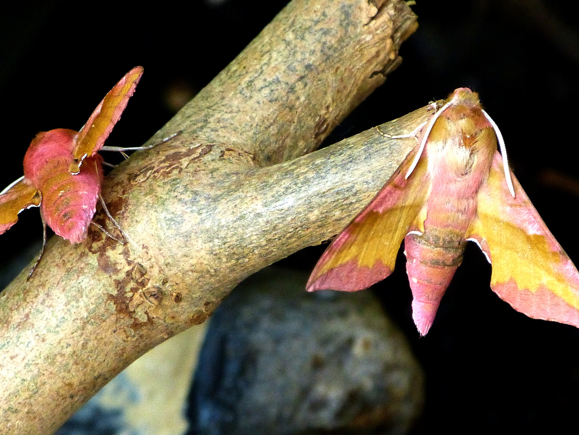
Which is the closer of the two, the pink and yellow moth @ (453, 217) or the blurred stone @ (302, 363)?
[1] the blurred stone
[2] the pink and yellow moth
2

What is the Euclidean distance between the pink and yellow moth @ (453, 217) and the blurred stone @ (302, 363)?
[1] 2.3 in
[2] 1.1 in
1

